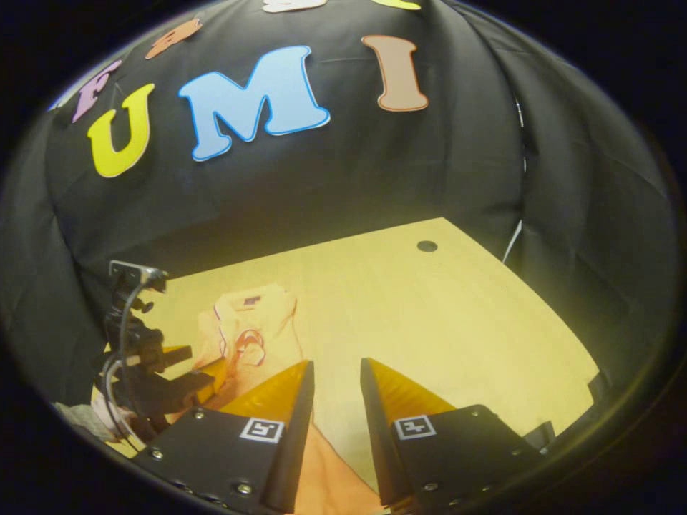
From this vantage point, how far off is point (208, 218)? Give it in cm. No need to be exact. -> Approximately 56cm
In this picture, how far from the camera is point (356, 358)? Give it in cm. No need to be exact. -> Approximately 33cm
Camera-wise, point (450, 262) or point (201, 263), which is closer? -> Point (450, 262)
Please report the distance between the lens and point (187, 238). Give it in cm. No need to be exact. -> Approximately 58cm
